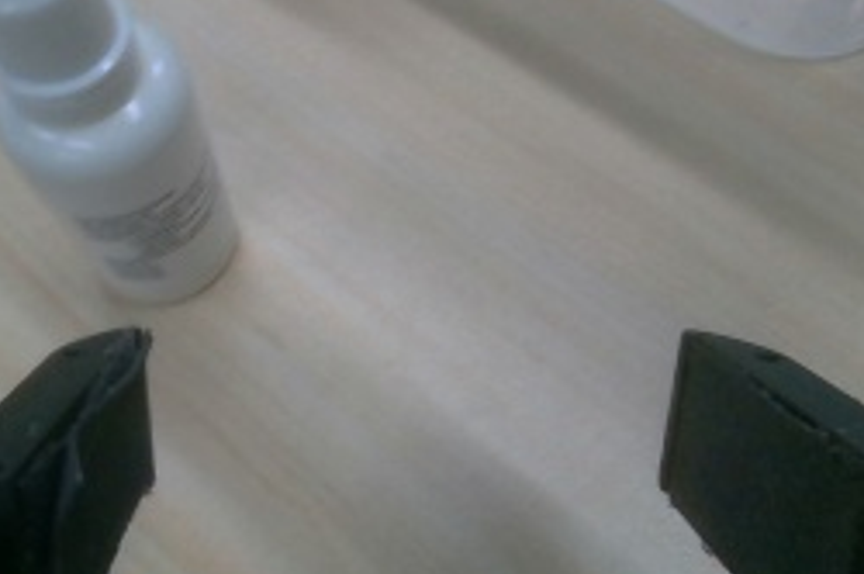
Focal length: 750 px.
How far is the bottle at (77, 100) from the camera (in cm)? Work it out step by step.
Actual size ≈ 2.8 cm
Opposite edges: (8, 154), (161, 36)
Size in pixels = √((161 - 8)² + (154 - 36)²) = 193 px
Distance from the camera = focal length × actual size / size in pixels = 750 × 2.8 / 193 = 10.9 cm
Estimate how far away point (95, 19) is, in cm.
9.5
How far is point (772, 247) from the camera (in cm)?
15.2
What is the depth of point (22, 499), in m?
0.064
